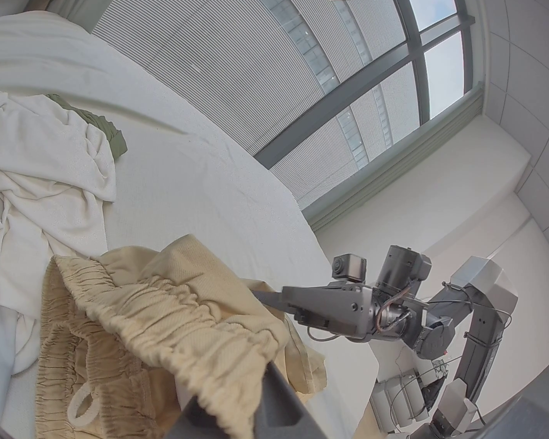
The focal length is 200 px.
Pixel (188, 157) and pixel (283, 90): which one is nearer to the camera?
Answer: Pixel (188, 157).
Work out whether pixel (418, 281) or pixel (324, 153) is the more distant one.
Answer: Pixel (324, 153).
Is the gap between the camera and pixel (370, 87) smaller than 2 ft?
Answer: No.
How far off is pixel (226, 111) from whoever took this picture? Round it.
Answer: 4 ft.
